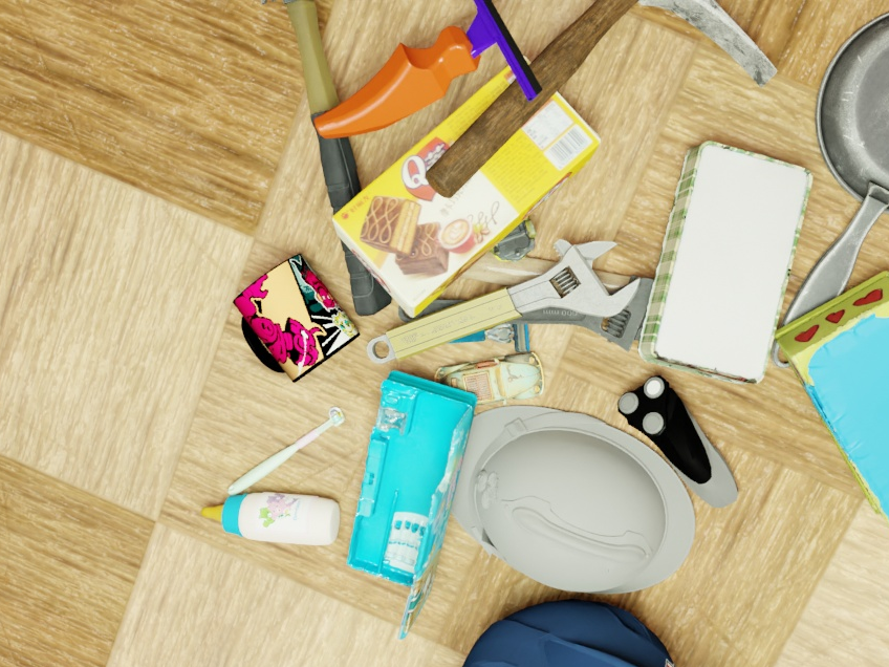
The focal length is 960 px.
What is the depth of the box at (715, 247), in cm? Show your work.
Edges: (755, 152), (700, 374)
Actual size ≈ 20.9 cm
Size in the image = √((755 - 700)² + (374 - 152)²) = 229 px
Depth = focal length · actual size / size in the image = 960 · 20.9 / 229 = 87.6 cm
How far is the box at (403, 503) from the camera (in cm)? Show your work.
Edges: (459, 390), (400, 637)
Actual size ≈ 24.6 cm
Size in the image = √((459 - 400)² + (637 - 390)²) = 254 px
Depth = focal length · actual size / size in the image = 960 · 24.6 / 254 = 93.0 cm
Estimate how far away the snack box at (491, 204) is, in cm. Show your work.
Edges: (368, 270), (561, 95)
Actual size ≈ 23.6 cm
Size in the image = √((561 - 368)² + (270 - 95)²) = 261 px
Depth = focal length · actual size / size in the image = 960 · 23.6 / 261 = 86.8 cm
